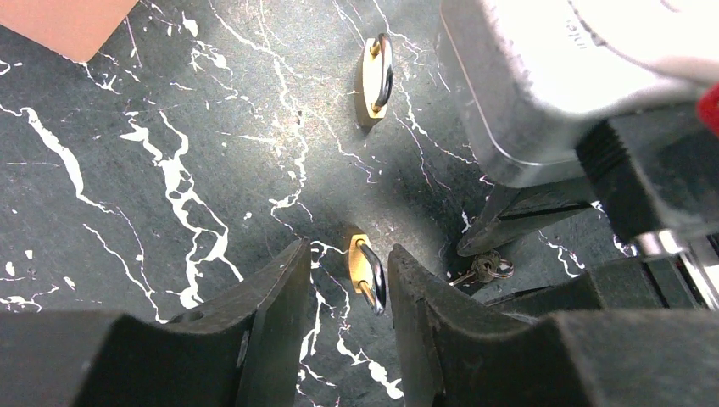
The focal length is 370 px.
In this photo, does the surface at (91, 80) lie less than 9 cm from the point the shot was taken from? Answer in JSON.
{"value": false}
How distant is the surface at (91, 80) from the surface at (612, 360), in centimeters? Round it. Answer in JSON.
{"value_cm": 23}
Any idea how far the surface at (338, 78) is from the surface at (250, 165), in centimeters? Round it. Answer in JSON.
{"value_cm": 7}
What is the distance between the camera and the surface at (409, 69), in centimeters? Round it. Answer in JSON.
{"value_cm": 20}
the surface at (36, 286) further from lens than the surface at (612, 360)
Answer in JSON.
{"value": true}
